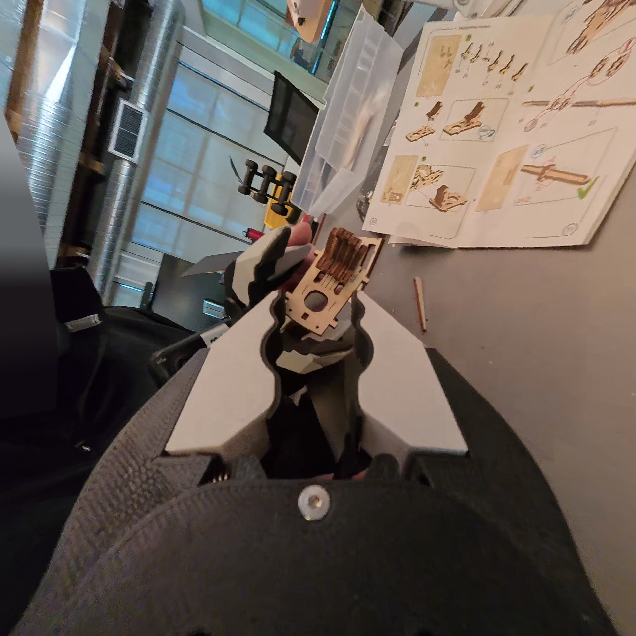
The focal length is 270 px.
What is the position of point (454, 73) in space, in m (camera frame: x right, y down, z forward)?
(0.107, -0.192, 0.209)

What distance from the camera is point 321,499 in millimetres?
52

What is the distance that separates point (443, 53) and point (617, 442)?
0.28 metres

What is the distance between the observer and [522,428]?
12.8cm

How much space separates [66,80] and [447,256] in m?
3.79

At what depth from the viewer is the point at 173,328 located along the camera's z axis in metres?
0.37

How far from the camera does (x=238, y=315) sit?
23.8 cm

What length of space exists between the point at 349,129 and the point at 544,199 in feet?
1.35

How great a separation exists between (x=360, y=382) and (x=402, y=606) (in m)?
0.05

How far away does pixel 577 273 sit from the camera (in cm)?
12.6

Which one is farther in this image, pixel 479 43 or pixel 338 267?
pixel 479 43

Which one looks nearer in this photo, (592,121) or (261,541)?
(261,541)

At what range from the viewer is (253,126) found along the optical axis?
465.7 centimetres

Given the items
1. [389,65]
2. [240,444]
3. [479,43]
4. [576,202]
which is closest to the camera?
[240,444]

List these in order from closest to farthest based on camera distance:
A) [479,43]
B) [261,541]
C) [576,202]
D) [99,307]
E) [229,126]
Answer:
1. [261,541]
2. [576,202]
3. [479,43]
4. [99,307]
5. [229,126]

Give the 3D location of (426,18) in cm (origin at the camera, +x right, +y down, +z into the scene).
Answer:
(17.7, -49.1, 43.7)

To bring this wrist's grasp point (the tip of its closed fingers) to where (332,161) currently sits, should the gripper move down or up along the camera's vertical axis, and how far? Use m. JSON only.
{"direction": "up", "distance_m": 0.251}

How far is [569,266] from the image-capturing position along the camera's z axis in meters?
0.13

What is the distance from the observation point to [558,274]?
13.4cm

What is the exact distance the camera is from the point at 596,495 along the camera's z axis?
98 mm

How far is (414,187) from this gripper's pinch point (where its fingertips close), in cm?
14.4

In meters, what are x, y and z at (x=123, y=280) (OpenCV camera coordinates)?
(-3.213, -0.615, 4.405)

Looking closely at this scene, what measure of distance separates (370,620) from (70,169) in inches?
157.51

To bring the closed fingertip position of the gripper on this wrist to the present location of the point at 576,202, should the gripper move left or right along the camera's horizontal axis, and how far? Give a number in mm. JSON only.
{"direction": "right", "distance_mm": 130}

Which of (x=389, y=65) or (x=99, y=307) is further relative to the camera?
(x=389, y=65)

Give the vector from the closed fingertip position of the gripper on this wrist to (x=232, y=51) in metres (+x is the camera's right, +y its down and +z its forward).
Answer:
(-1.289, -4.001, 3.864)

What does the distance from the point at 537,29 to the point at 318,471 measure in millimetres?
407
